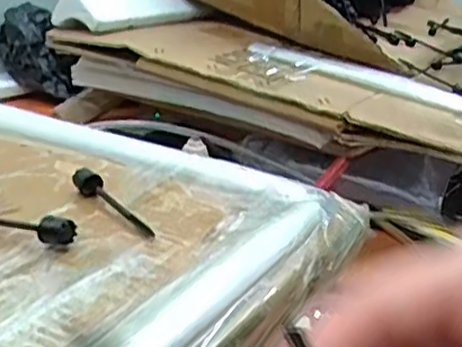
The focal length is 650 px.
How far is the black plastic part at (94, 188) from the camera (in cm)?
39.8
